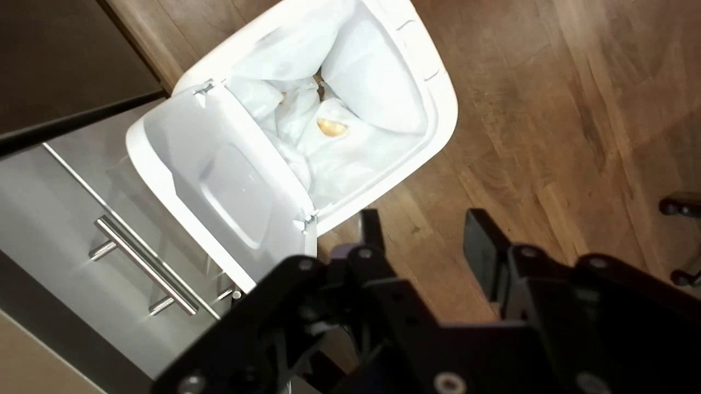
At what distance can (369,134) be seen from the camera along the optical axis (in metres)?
0.814

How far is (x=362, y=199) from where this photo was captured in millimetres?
653

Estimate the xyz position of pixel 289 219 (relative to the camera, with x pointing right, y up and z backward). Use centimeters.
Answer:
(-9.5, -3.2, -61.0)

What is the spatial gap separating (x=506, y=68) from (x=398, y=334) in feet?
4.470

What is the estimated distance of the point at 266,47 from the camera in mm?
583

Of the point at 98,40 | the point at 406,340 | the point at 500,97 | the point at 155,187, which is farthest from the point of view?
the point at 500,97

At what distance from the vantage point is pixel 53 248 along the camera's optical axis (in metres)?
0.323

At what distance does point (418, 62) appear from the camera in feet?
1.974

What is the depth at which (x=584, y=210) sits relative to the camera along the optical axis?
153.4 cm

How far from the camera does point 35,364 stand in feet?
0.848

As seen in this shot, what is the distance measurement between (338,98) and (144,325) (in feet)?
2.157

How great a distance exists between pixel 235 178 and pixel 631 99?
1.490m

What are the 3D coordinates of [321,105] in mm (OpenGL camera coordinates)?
(-69, 207, -900)

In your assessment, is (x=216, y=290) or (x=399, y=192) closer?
(x=216, y=290)

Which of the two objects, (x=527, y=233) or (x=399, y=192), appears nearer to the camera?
(x=399, y=192)

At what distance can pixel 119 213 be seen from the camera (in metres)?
0.448

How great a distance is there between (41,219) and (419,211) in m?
1.145

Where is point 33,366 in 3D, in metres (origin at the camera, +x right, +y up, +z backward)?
(-0.205, -0.108, -0.258)

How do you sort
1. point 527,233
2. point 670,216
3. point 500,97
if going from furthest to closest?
1. point 670,216
2. point 527,233
3. point 500,97

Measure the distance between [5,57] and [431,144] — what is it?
55.4 centimetres

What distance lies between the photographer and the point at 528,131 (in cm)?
137.0

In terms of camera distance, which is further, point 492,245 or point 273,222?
point 273,222

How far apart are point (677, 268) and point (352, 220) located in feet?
4.912
